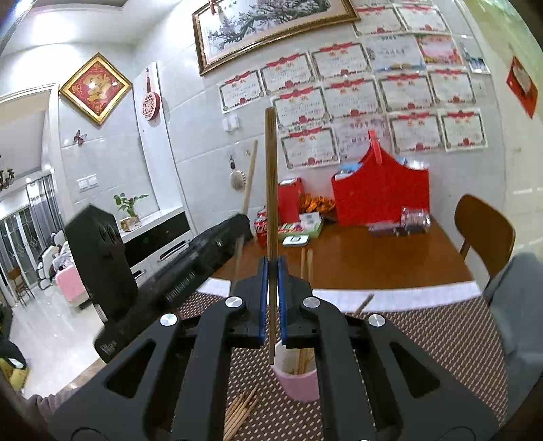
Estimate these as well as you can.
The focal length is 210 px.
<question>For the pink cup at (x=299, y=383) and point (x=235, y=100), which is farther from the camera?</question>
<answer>point (x=235, y=100)</answer>
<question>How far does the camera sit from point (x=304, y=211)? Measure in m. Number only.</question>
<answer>0.973</answer>
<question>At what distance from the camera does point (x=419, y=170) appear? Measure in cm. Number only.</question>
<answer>63.5</answer>
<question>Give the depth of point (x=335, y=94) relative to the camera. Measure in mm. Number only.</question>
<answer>839</answer>
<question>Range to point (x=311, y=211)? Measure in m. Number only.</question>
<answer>0.952</answer>
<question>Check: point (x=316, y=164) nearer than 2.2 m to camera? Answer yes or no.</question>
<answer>yes</answer>
